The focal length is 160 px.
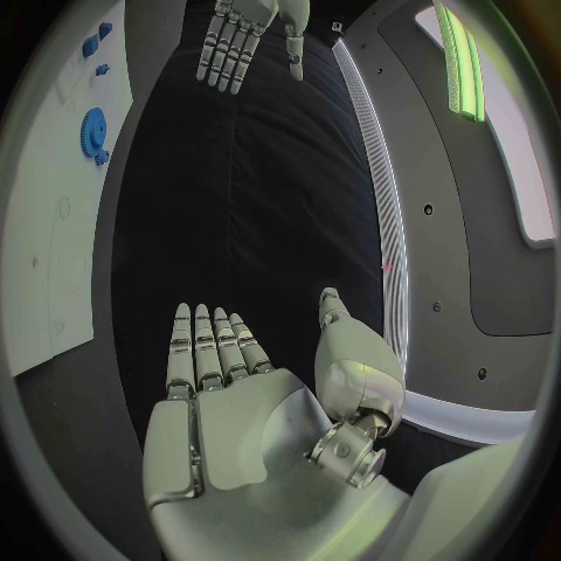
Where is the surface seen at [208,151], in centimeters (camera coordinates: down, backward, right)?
(-47.9, -60.6, -31.3)

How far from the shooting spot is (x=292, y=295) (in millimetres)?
731

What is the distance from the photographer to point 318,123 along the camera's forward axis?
97.8cm

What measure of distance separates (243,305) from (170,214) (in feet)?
1.388

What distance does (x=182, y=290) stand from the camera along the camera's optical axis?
52.9 cm

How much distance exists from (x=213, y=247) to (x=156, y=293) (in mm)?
265

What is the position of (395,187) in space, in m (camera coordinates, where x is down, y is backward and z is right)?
(-0.712, -1.166, 1.152)

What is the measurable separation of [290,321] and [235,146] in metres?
0.734

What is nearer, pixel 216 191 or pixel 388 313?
pixel 216 191

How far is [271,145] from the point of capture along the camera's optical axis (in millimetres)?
758

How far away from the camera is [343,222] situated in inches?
37.47

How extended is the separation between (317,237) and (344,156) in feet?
2.445

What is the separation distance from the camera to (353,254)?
0.973 m

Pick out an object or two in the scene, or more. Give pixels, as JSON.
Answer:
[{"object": "board", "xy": [53, 234]}]

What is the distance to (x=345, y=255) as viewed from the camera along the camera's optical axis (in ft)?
3.056

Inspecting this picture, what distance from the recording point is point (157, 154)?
504 mm

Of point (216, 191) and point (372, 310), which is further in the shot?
point (372, 310)

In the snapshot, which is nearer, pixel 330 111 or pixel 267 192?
pixel 267 192
